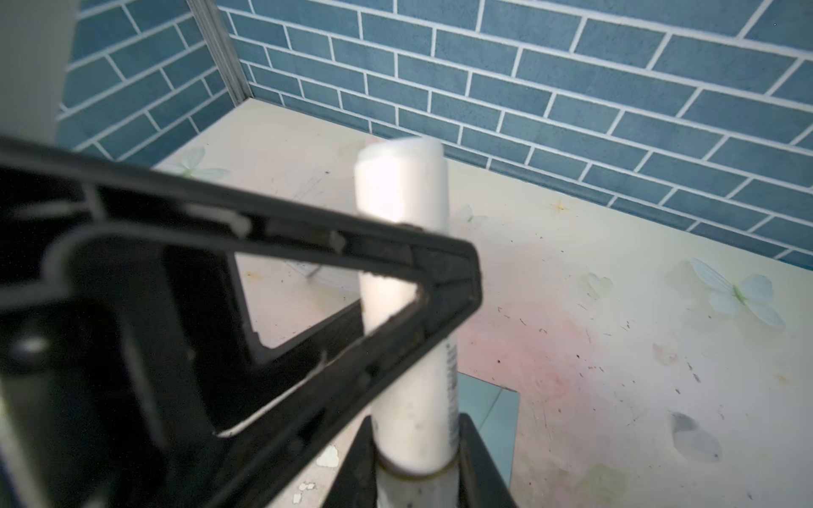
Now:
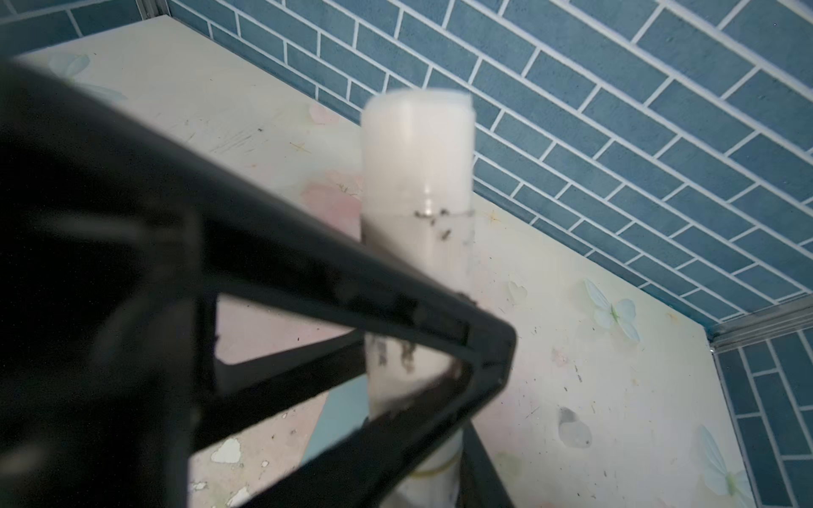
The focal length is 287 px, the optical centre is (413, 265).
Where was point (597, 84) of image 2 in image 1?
[667, 32]
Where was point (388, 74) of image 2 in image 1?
[430, 91]
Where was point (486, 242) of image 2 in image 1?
[555, 235]
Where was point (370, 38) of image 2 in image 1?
[410, 64]
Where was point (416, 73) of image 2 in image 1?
[457, 83]
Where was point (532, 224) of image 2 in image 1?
[611, 205]
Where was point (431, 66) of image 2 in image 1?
[470, 72]
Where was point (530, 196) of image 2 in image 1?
[602, 175]
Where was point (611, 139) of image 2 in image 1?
[698, 88]
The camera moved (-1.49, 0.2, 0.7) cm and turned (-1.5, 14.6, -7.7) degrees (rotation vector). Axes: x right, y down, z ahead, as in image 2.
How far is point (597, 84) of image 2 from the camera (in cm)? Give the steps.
Same point in image 1: (667, 32)
Lens distortion: small, but non-square pixels can throw off triangulation
Estimated depth ~ 37.5 cm
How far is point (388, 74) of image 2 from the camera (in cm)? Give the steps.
Same point in image 1: (430, 91)
Lens distortion: small, but non-square pixels can throw off triangulation
Estimated depth ~ 46.4 cm
